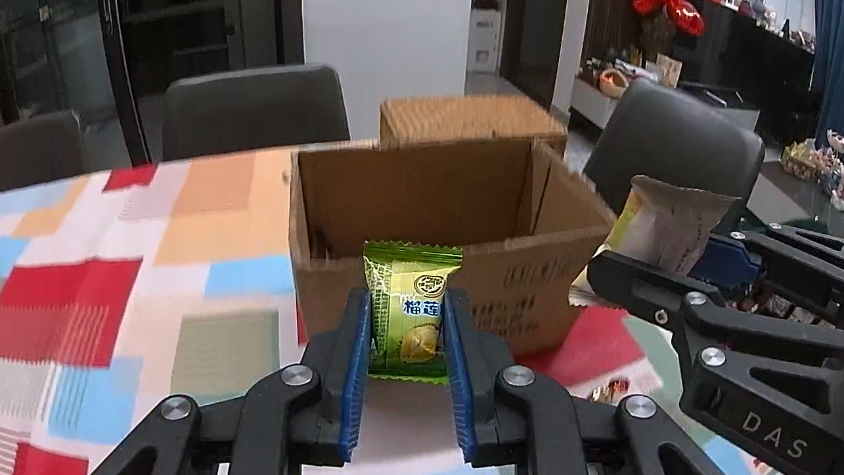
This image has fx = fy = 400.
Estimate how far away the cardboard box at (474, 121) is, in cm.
59.5
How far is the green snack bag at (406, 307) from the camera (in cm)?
12.8
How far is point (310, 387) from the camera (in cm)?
7.4
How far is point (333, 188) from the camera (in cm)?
37.0
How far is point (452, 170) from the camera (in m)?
0.39
